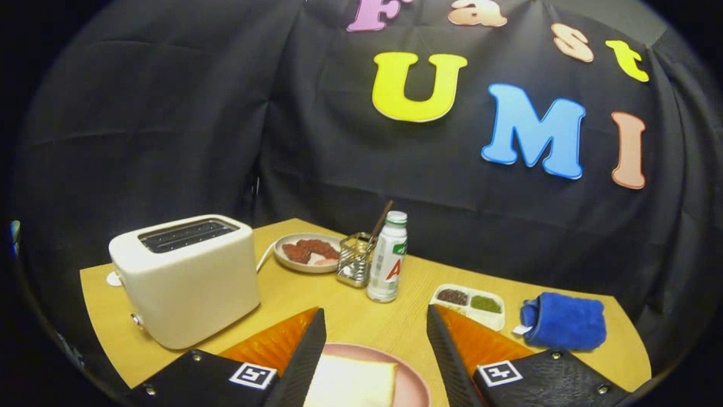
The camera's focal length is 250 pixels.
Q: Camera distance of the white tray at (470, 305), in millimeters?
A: 448 mm
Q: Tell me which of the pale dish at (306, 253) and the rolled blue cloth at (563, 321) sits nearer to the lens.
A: the rolled blue cloth
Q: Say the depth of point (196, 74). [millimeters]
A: 650 mm
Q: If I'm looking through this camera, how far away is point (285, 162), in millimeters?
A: 976 mm
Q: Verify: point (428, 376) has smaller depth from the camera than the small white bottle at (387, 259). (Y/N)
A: Y
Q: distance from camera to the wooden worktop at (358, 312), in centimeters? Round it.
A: 44 cm
